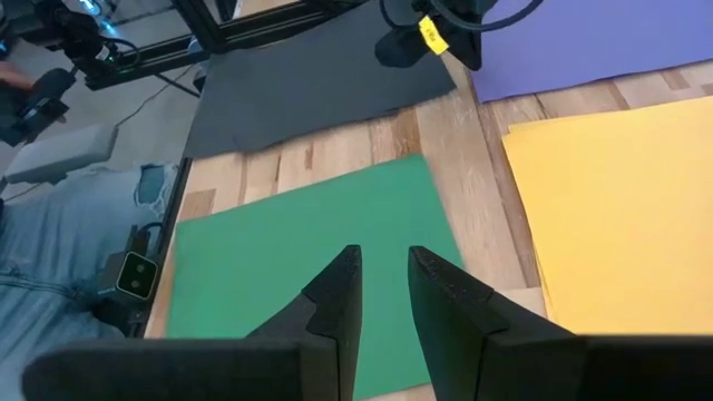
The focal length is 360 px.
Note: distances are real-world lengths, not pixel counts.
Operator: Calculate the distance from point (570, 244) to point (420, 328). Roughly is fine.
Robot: approx. 0.29 m
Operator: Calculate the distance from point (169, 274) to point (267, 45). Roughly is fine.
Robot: approx. 0.42 m
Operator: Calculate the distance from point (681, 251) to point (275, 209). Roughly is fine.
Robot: approx. 0.39 m
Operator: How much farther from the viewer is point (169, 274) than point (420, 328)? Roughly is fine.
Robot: approx. 0.32 m
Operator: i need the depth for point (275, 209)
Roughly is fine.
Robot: approx. 0.43 m
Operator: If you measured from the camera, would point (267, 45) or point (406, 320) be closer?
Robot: point (406, 320)
